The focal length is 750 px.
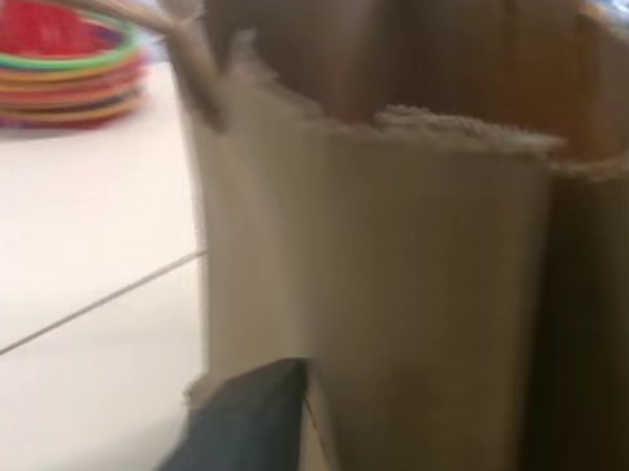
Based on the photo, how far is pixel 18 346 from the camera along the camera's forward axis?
36.0 centimetres

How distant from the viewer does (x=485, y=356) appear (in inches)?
2.75

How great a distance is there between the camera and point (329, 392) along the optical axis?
0.09 m

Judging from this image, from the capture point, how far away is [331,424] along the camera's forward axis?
9.1 cm

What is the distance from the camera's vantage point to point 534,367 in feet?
0.23

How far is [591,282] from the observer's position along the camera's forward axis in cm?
6.5

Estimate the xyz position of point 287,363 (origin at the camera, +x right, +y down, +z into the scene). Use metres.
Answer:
(-0.003, 0.015, 0.087)

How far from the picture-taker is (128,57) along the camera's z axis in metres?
0.69

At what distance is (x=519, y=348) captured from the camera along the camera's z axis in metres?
0.07

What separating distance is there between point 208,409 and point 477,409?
28mm

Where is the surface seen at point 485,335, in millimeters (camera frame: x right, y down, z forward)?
(16, 9, 69)

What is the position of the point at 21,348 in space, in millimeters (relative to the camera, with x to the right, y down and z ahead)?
(-136, 53, 358)

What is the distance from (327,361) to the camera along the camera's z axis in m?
0.09
